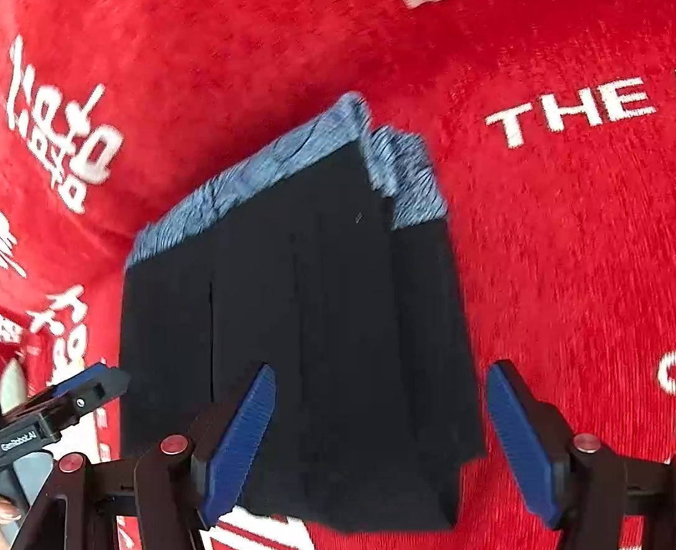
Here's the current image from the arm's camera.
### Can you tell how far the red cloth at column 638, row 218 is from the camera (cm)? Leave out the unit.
13.5

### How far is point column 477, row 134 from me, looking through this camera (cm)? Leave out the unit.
19.9

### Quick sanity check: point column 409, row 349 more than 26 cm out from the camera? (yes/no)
no

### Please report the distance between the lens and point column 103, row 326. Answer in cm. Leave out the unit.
51.5

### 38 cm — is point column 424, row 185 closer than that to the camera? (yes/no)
yes

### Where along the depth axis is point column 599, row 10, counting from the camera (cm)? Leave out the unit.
14.2

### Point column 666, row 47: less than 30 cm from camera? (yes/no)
yes

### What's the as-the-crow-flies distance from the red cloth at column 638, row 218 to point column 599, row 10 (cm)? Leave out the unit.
13.0

